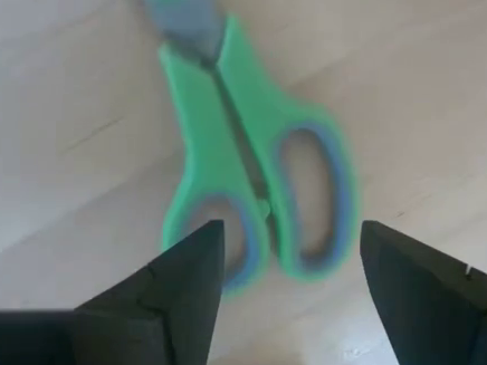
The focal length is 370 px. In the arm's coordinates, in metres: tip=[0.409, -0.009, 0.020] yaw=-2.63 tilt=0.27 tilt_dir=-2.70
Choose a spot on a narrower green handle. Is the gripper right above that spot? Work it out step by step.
Narrower green handle: pixel (213, 174)
Where the gripper would land: (265, 212)
Offset right in the image ≈ -0.018 m
Offset up in the image ≈ 0.016 m
Image right, in the arm's axes = (cos(yaw), sin(yaw)) = (cos(-2.63), sin(-2.63)) = (-0.872, -0.490)
Image up, in the arm's axes = (-sin(yaw), cos(yaw)) = (0.490, -0.872)
Move = offset right · image right + offset up · image up = -0.018 · (-0.872, -0.490) + 0.016 · (0.490, -0.872) = (0.024, -0.005) m
Goal = tip + move = (0.409, -0.009) + (0.024, -0.005) = (0.433, -0.014) m
Distance to move = √(0.024² + (-0.005)²) = 0.025 m
Lined up (within 0.02 m)? 0.025 ≥ 0.02, so no
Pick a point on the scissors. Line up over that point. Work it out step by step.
Scissors: pixel (211, 65)
Where the gripper would land: (265, 212)
Offset right in the image ≈ -0.018 m
Offset up in the image ≈ 0.050 m
Image right, in the arm's axes = (cos(yaw), sin(yaw)) = (cos(-2.63), sin(-2.63)) = (-0.872, -0.490)
Image up, in the arm's axes = (-sin(yaw), cos(yaw)) = (0.490, -0.872)
Move = offset right · image right + offset up · image up = -0.018 · (-0.872, -0.490) + 0.050 · (0.490, -0.872) = (0.040, -0.035) m
Goal = tip + move = (0.409, -0.009) + (0.040, -0.035) = (0.449, -0.044) m
Distance to move = √(0.040² + (-0.035)²) = 0.053 m
Lined up before moving (within 0.02 m)? 0.053 ≥ 0.02, so no
